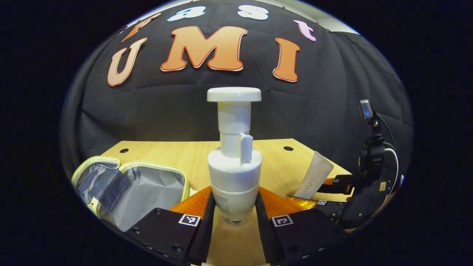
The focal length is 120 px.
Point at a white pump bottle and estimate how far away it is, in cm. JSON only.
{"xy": [234, 160], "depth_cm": 8.6}
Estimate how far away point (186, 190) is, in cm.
21.8
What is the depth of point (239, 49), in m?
0.415
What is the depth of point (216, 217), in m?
0.204
